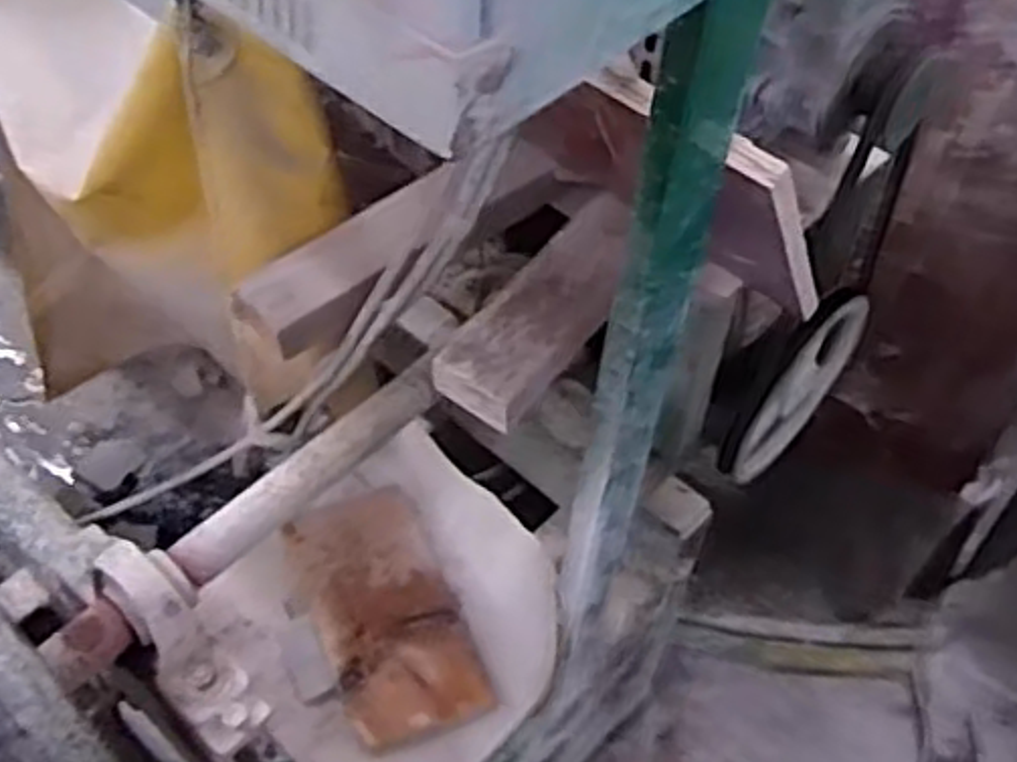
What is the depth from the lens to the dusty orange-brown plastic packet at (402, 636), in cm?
105.0
